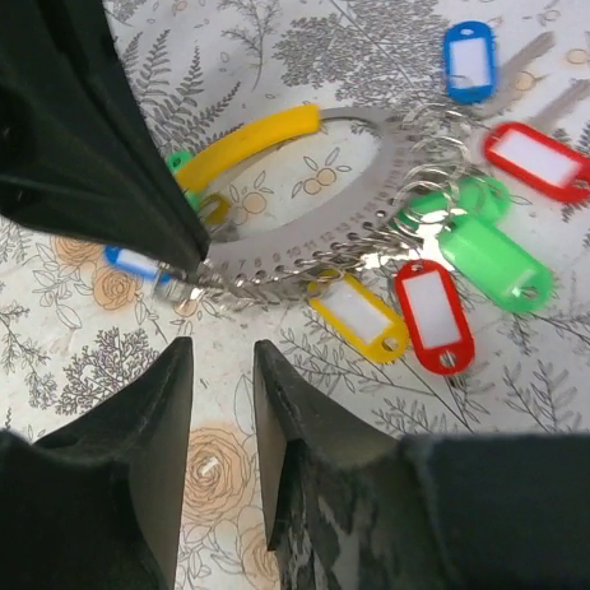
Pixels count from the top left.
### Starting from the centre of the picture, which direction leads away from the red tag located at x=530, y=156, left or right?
left

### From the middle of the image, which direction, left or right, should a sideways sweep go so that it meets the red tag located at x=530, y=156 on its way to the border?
right

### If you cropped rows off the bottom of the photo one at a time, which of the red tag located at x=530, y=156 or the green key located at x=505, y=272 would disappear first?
the green key

